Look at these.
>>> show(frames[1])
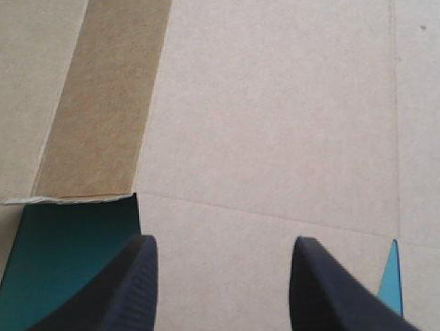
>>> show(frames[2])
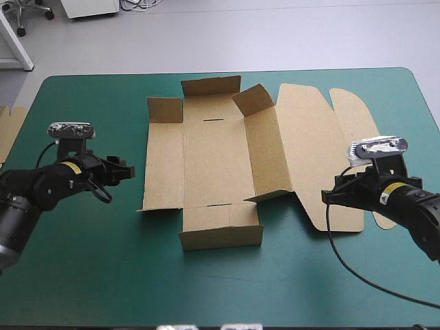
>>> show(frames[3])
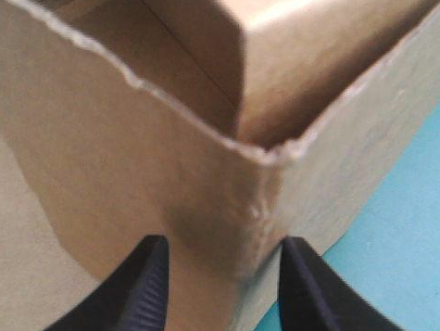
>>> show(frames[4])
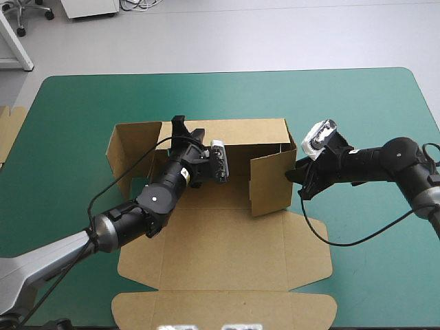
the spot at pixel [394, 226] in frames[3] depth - 0.26 m
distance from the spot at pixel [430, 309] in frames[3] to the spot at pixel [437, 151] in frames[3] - 0.09 m
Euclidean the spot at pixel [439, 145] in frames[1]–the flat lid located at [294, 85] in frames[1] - 0.12 m
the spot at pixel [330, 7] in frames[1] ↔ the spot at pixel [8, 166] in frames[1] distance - 0.29 m
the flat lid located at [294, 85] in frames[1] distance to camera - 0.37 m
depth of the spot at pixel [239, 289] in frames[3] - 0.13 m
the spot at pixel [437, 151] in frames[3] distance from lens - 0.27 m
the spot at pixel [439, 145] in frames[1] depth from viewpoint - 0.35 m
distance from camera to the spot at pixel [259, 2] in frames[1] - 0.40 m
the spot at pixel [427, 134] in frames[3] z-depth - 0.28 m
